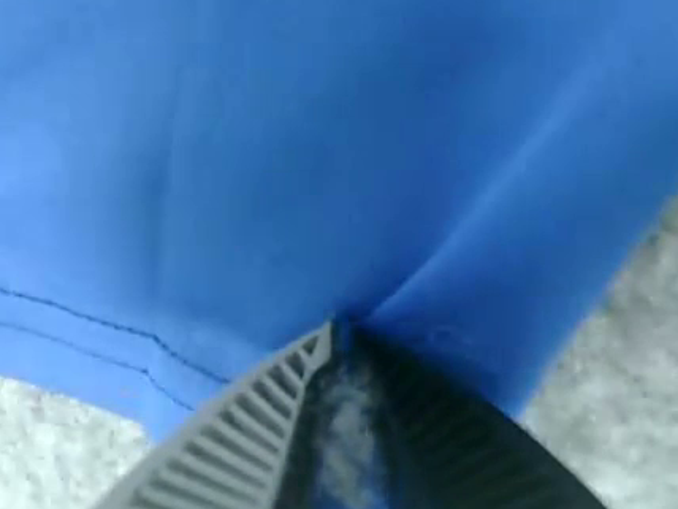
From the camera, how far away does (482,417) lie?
0.100 metres

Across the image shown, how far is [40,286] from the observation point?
5.63 inches

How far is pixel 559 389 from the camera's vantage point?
11.6 centimetres

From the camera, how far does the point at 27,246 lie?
0.460 ft

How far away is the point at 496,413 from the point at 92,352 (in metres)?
0.082

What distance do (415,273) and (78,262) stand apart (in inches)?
2.56

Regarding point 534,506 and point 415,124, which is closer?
point 534,506

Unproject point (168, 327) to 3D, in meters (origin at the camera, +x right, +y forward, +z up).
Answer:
(-0.032, 0.137, -0.013)

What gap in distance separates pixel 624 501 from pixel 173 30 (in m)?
0.107

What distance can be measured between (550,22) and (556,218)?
2.7 cm

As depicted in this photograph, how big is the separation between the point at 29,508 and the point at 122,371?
2.16 inches

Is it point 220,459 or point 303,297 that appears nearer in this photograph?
point 220,459

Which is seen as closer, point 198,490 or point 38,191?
point 198,490

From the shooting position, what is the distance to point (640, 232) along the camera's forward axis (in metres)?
0.100

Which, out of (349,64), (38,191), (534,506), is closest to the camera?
(534,506)

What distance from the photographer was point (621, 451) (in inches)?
4.58

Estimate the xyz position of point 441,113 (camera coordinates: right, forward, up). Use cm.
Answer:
(1.5, 10.4, 2.1)

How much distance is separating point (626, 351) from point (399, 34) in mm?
60

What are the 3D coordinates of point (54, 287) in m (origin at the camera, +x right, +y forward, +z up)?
(-0.054, 0.142, -0.006)

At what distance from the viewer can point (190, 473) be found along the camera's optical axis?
93mm

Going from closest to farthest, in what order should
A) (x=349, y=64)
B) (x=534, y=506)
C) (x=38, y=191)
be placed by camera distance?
1. (x=534, y=506)
2. (x=349, y=64)
3. (x=38, y=191)

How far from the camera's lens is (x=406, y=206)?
111 millimetres

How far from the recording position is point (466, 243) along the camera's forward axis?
10.8 cm
